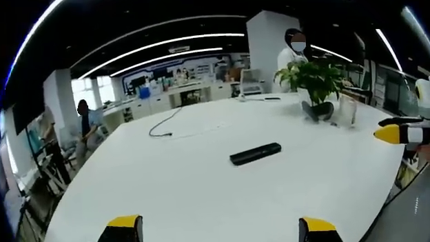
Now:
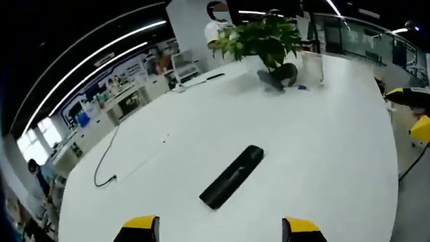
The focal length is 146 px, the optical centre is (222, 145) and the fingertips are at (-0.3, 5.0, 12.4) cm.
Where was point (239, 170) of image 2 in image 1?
[262, 152]
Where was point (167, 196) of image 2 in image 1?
[207, 153]
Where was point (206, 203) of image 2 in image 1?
[232, 160]
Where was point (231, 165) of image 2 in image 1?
[258, 147]
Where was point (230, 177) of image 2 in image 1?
[255, 153]
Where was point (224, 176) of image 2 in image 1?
[251, 151]
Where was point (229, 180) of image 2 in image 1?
[253, 154]
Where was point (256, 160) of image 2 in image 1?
[274, 151]
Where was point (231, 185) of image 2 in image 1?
[253, 157]
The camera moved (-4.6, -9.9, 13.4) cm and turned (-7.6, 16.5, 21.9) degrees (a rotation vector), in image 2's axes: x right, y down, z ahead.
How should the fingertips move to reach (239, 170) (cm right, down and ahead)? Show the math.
Match in image 1: (262, 152)
Lens distortion: small
Corrected for the turn = (262, 152) rotated by (7.6, -16.5, -21.9) degrees = (216, 126)
Disparity in y = 126 - 170 = -44 px
Pixels from centre = 126 - 145 = -19 px
Depth = (focal length * move down - pixels from centre * move ahead) / disparity = (146 * (-9.9) - (-19) * 13.4) / (-44) = (-1445.4 - (-254.6)) / (-44) = -1190.8 / (-44) = 27.1 cm
Right of the camera = (x - centre x) * depth / focal length = (239 - 222) * 27.1 / 146 = 3.2 cm
Down from the camera = (y - centre y) * depth / focal length = (170 - 145) * 27.1 / 146 = 4.6 cm
Offset = (right, down, depth) - fingertips = (3.2, 4.6, 27.1) - (-0.3, 5.0, 12.4) = (3.5, -0.4, 14.7) cm
Between the fingers? no
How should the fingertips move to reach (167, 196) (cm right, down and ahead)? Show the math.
Match in image 1: (207, 153)
Lens distortion: too large to triangulate
Depth by eye ≈ 27.5 cm
Right of the camera ≈ -11.6 cm
Down from the camera ≈ 10.5 cm
Offset = (right, down, depth) - fingertips = (-11.6, 10.5, 27.5) - (-0.3, 5.0, 12.4) = (-11.3, 5.5, 15.1) cm
Between the fingers? no
